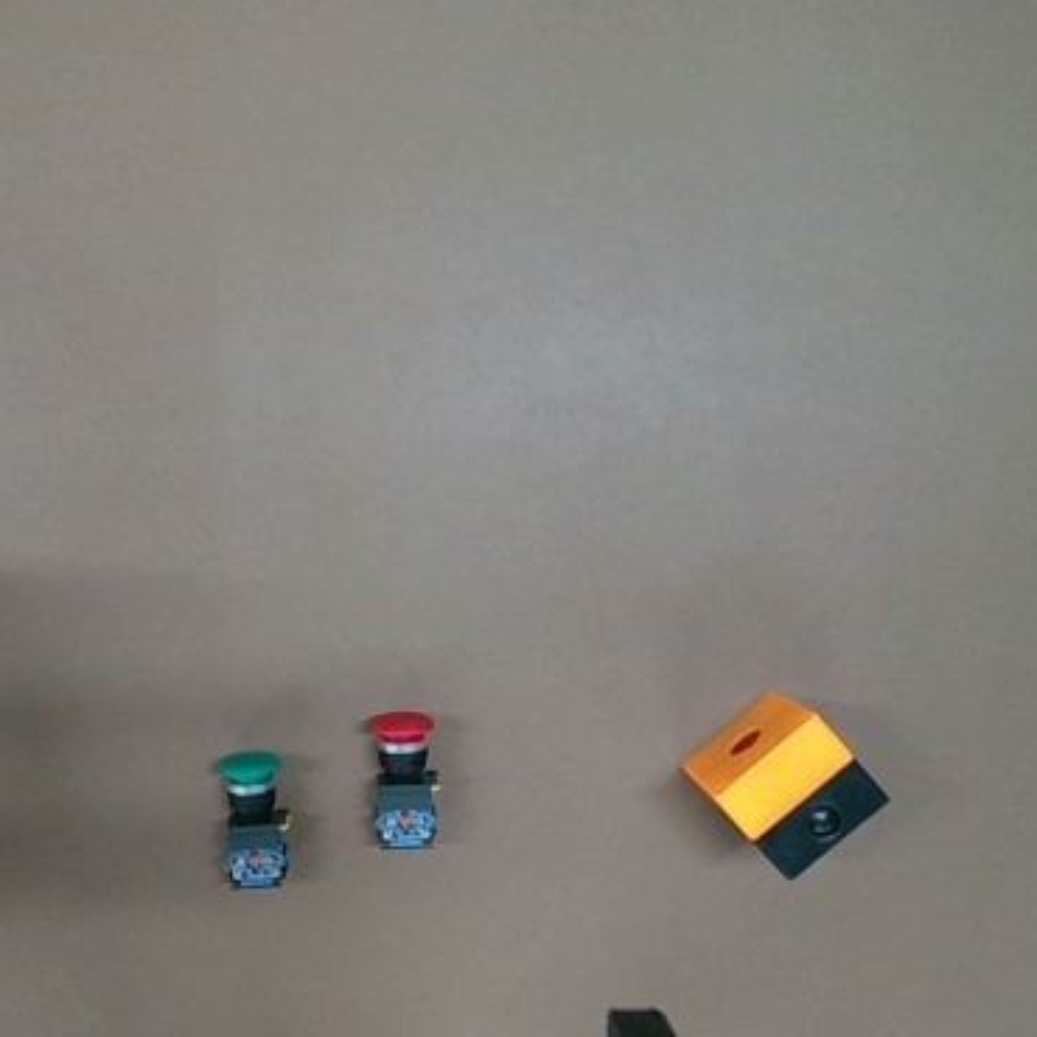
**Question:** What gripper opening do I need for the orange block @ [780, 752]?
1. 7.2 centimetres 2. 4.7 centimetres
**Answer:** 1.

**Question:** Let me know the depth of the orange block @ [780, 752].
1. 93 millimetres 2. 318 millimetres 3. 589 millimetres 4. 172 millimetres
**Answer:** 3.

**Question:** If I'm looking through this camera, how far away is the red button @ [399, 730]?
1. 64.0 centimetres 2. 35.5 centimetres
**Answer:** 1.

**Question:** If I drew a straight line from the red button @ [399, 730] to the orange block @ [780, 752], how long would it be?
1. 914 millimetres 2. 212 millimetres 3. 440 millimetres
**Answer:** 2.

